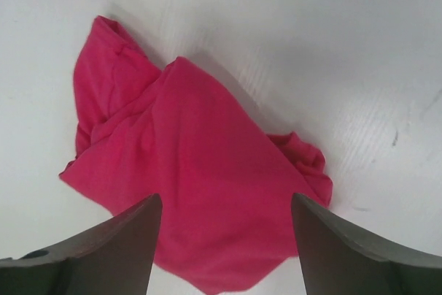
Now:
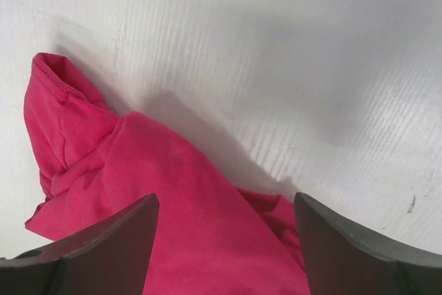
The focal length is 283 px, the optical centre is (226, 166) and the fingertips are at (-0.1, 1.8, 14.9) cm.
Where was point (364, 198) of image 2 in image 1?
[358, 134]
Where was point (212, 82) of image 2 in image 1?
[241, 42]
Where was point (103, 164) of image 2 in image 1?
[146, 108]
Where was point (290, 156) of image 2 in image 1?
[300, 104]
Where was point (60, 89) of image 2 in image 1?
[118, 42]
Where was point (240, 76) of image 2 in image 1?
[264, 38]
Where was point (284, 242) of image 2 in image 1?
[298, 170]
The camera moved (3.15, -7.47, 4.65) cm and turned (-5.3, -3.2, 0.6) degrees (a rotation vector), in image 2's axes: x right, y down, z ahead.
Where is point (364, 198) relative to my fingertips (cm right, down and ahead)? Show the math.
Match in image 1: (358, 134)
Lens distortion: small
Corrected for the turn = (358, 134) rotated by (5.3, 3.2, -0.6) degrees = (380, 104)
Shift in y = 104 − 198 = -94 px
Pixels from centre = 104 − 166 = -62 px
Depth = (focal length × move down − pixels from centre × move ahead) ÷ shift = (283 × (-7.47) − (-62) × 4.65) ÷ (-94) = (-2114.01 − (-288.3)) ÷ (-94) = -1825.71 ÷ (-94) = 19.4 cm
Right of the camera = (x − centre x) × depth ÷ focal length = (364 − 226) × 19.4 ÷ 283 = 9.5 cm
Down from the camera = (y − centre y) × depth ÷ focal length = (198 − 166) × 19.4 ÷ 283 = 2.2 cm
From the fingertips = (right, down, depth) − fingertips = (9.5, 2.2, 19.4) − (-0.1, 1.8, 14.9) = (9.6, 0.4, 4.5) cm
If I closed now, would that point be between the fingertips? no
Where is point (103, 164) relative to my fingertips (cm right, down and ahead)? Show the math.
Match in image 1: (146, 108)
Lens distortion: small
Corrected for the turn = (146, 108) rotated by (5.3, 3.2, -0.6) degrees = (160, 82)
Shift in y = 82 − 164 = -82 px
Pixels from centre = 82 − 166 = -84 px
Depth = (focal length × move down − pixels from centre × move ahead) ÷ shift = (283 × (-7.47) − (-84) × 4.65) ÷ (-82) = (-2114.01 − (-390.6)) ÷ (-82) = -1723.41 ÷ (-82) = 21.0 cm
Right of the camera = (x − centre x) × depth ÷ focal length = (103 − 226) × 21.0 ÷ 283 = -9.1 cm
Down from the camera = (y − centre y) × depth ÷ focal length = (164 − 166) × 21.0 ÷ 283 = -0.1 cm
From the fingertips = (right, down, depth) − fingertips = (-9.1, -0.1, 21.0) − (-0.1, 1.8, 14.9) = (-9.0, -1.9, 6.1) cm
If I closed now, would that point be between the fingertips? no
